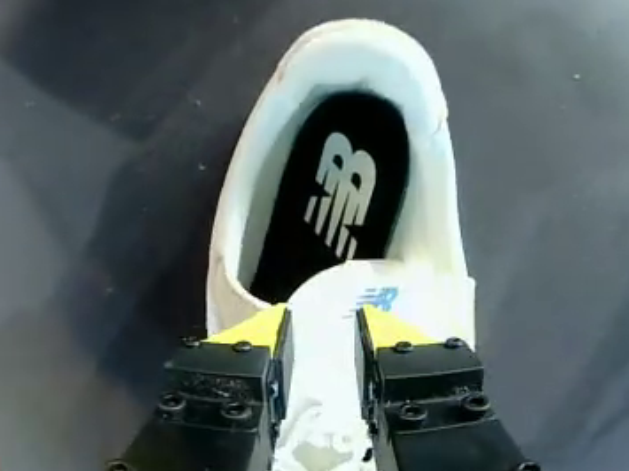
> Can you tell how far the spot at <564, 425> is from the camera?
22.0 cm
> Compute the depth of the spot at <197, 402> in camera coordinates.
7.3 cm
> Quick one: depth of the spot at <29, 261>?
20.6 cm
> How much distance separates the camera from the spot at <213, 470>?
5.6 cm
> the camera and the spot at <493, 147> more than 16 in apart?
no
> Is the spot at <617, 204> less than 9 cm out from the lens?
no
